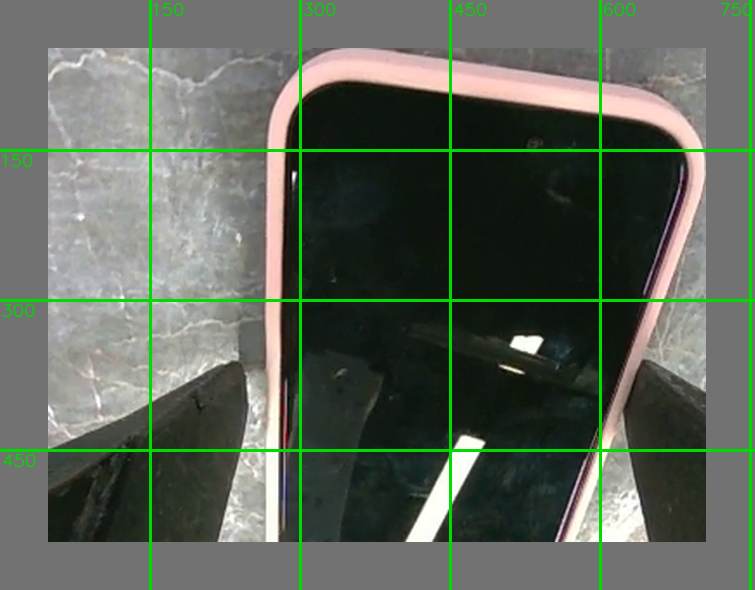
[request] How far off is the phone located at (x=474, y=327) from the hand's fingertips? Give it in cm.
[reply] 2.0 centimetres
